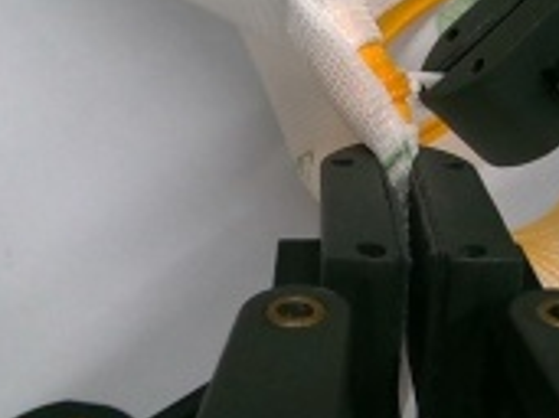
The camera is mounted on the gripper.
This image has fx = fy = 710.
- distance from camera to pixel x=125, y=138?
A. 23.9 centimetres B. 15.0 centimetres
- B.
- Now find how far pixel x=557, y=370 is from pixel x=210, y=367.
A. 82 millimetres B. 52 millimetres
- A.
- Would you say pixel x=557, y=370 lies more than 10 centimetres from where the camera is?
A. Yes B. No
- B.
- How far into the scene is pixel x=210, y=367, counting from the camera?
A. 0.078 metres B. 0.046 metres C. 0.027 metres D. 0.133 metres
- D.
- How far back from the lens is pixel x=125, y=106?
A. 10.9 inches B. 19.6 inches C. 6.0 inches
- C.
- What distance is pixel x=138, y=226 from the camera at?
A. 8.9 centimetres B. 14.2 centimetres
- B.
